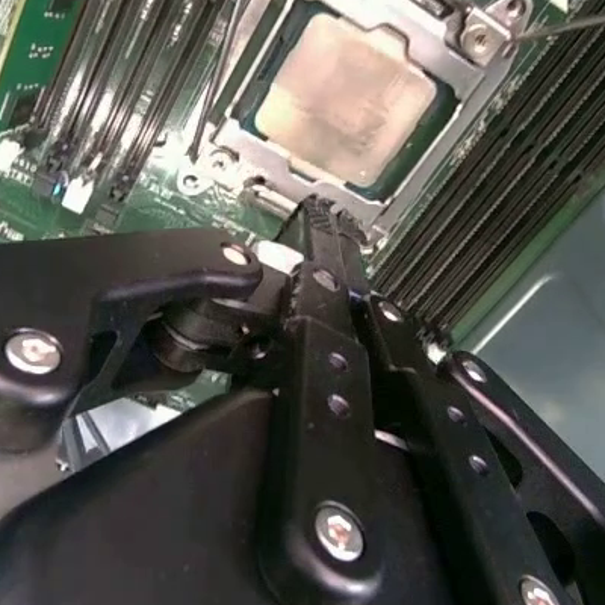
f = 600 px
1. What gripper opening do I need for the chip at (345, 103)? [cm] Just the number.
4.3
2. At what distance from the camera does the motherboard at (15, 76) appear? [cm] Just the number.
15.3
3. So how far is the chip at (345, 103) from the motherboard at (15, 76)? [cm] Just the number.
9.0
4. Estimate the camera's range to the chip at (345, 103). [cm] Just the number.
17.5
